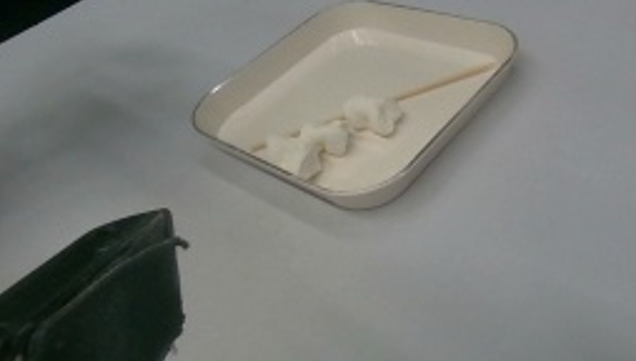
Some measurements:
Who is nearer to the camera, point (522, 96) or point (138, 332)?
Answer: Point (138, 332)
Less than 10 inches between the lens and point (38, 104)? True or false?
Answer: False
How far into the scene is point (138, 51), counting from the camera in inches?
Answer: 18.0 inches
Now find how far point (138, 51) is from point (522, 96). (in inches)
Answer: 12.2 inches
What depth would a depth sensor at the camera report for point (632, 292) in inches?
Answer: 7.4 inches
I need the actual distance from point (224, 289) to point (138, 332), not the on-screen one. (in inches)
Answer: 6.9 inches
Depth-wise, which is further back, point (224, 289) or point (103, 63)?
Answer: Point (103, 63)
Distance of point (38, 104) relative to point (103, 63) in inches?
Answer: 2.2 inches
